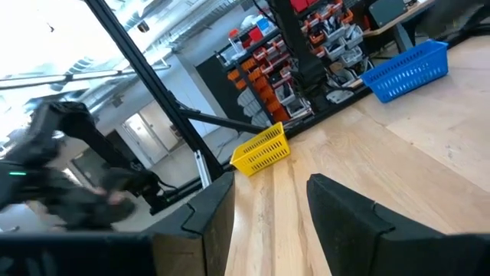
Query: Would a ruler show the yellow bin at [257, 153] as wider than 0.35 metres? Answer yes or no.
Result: no
